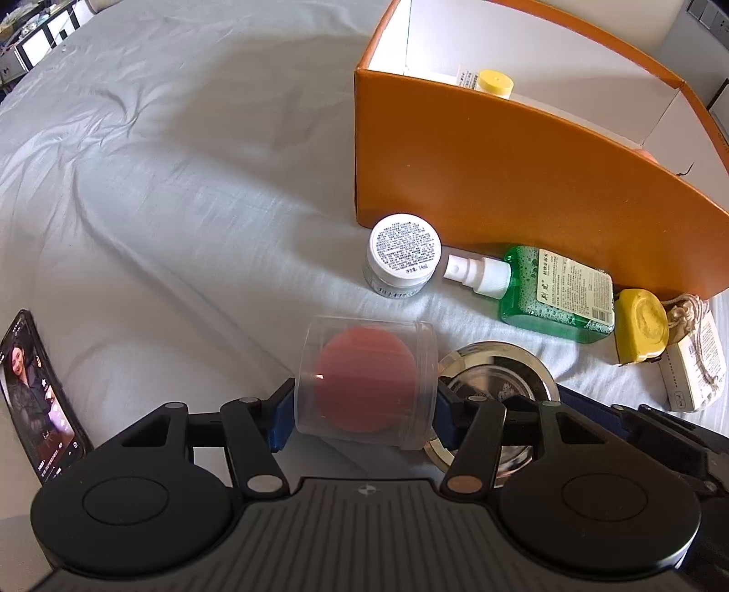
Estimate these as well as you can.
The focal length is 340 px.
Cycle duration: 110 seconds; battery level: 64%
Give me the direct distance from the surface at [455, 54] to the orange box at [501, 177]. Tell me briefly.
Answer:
Roughly 219 mm in a straight line.
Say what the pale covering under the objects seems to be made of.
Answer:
Fabric
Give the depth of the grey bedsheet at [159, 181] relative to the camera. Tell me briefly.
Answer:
I'd say 235 mm.
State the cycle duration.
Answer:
110 seconds
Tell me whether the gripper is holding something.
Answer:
Yes, the gripper is holding something between its fingers.
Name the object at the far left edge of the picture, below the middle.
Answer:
A smartphone
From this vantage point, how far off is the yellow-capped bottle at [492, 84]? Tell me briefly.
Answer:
The depth is 166 mm.
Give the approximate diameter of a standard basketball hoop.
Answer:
About 46 cm (18 inches)
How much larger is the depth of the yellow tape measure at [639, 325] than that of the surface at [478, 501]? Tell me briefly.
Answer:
It's 125 mm deeper.
